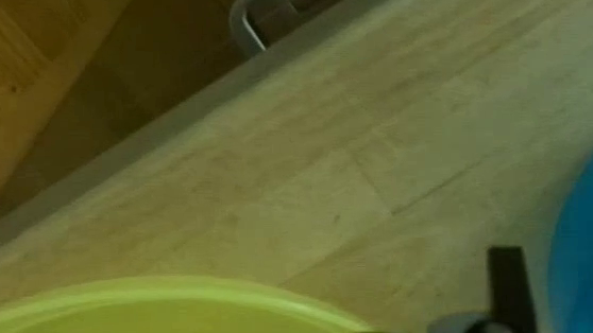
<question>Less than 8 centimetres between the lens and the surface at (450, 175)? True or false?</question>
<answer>false</answer>
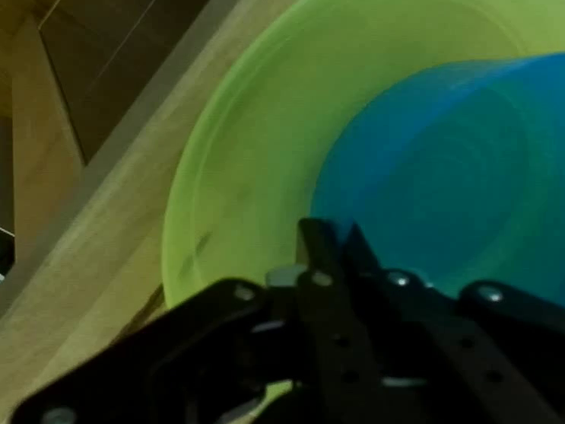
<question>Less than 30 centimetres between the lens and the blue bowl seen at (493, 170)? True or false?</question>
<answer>true</answer>
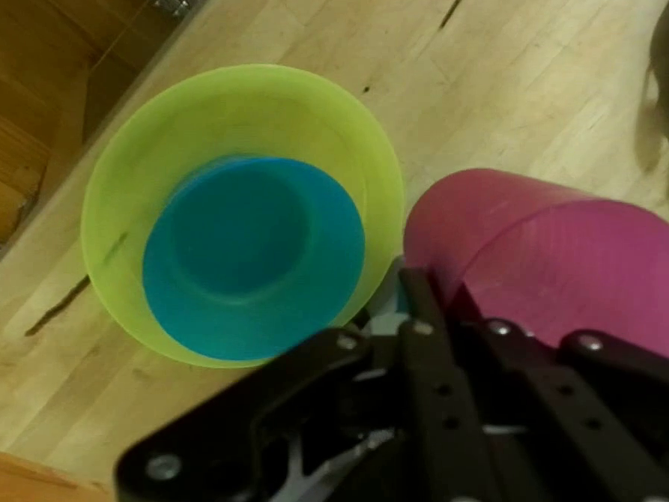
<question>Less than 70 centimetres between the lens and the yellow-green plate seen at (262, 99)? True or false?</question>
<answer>true</answer>
